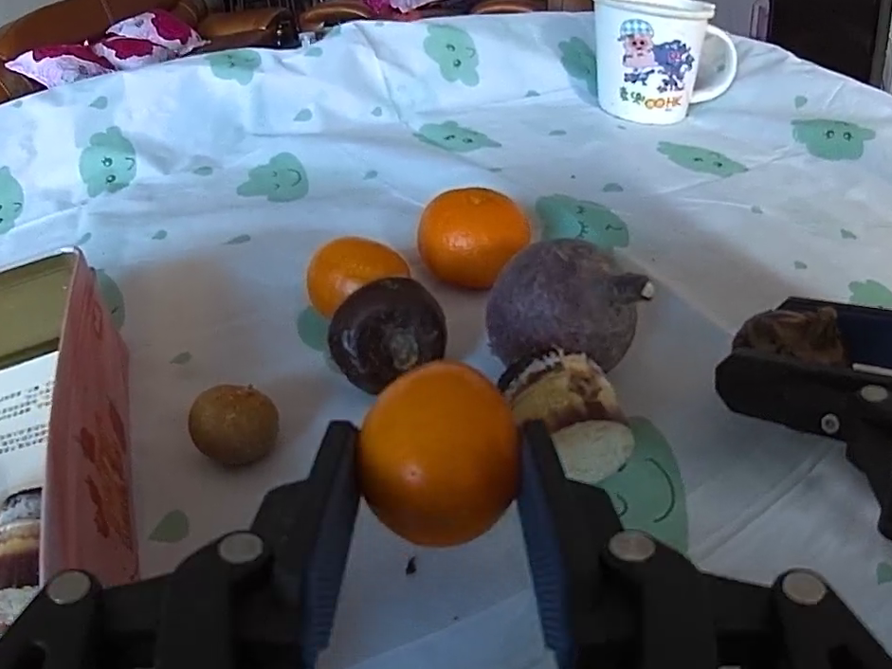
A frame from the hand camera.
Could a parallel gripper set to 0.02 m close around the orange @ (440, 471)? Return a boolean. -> False
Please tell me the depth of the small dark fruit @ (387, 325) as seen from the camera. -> Around 0.183 m.
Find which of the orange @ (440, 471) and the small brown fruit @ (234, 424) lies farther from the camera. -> The small brown fruit.
